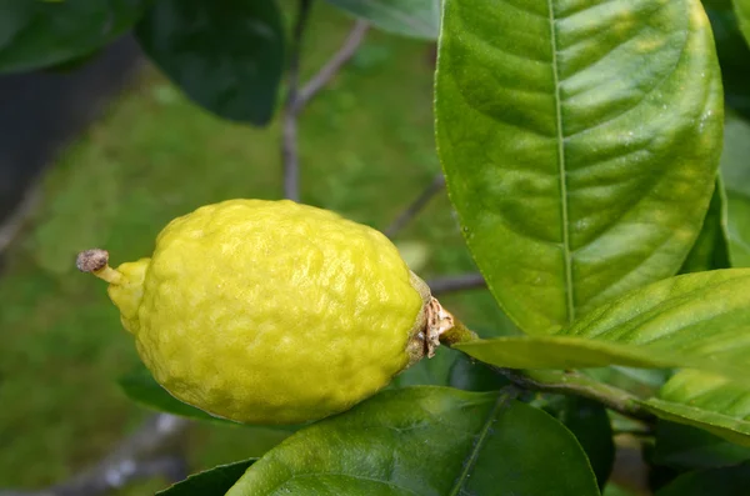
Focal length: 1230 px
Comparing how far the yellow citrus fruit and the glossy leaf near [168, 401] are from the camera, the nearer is the yellow citrus fruit.
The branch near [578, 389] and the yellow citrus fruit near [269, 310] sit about 4.0 inches from each other.
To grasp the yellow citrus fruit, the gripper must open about 2.2 inches.
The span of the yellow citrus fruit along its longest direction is 3.5 inches.
